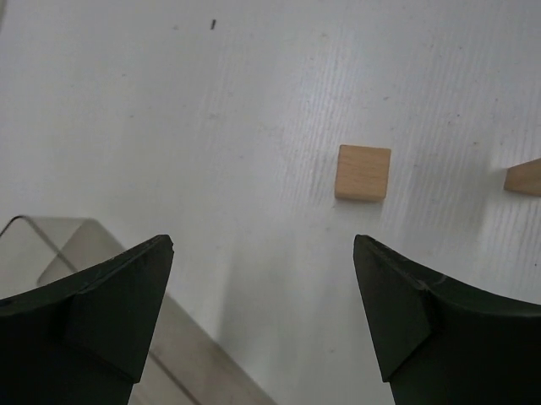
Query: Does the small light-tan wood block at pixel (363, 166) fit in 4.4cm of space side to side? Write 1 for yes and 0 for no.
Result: 1
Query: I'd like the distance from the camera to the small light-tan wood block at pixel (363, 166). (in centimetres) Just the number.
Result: 19.4
